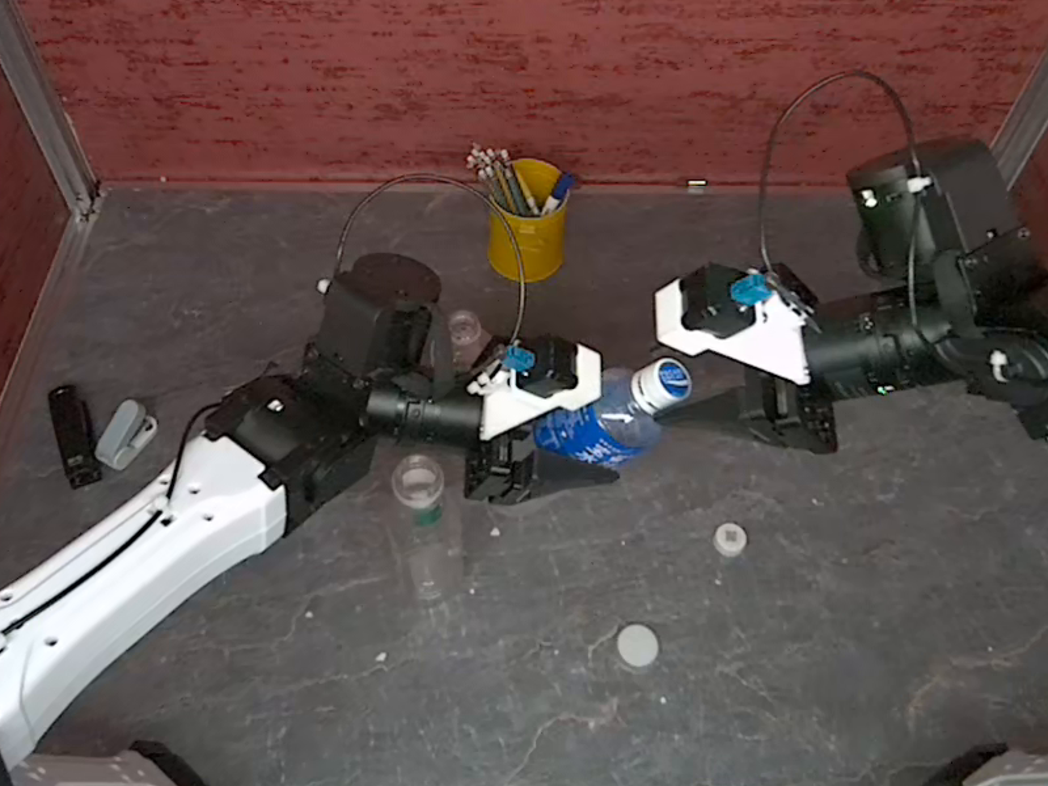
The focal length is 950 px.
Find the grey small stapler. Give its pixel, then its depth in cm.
(131, 431), 97.1 cm
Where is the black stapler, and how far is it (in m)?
(74, 427), 0.971 m
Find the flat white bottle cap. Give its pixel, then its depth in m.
(638, 645), 0.868 m
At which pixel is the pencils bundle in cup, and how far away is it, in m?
(499, 173), 1.016 m
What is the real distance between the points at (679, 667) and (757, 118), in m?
0.662
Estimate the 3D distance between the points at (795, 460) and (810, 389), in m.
0.498
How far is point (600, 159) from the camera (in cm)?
123.8
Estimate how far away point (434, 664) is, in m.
0.857
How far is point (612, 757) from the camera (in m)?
0.809
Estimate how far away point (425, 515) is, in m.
0.762
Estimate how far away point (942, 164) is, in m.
0.458
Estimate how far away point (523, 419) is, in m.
0.604
